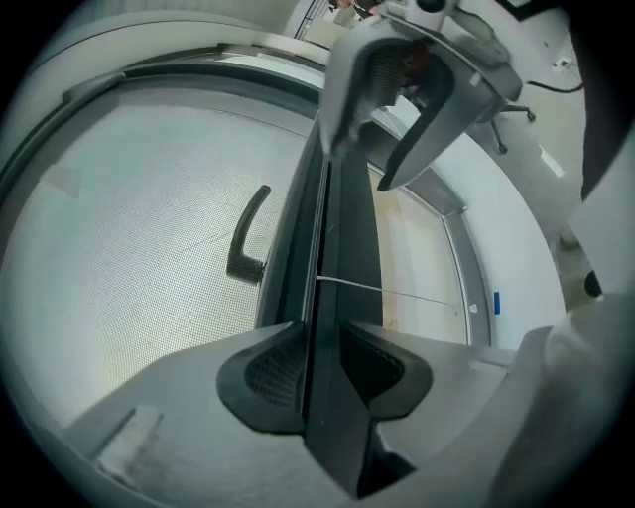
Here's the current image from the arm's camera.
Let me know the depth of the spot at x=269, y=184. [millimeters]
228 mm
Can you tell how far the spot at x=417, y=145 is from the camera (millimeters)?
65 mm
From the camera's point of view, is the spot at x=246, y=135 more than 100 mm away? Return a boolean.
True
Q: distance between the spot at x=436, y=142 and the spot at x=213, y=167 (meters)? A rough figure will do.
0.28 m
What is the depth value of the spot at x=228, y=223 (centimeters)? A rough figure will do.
18 cm
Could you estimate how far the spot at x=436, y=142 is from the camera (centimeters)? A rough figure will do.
6 cm
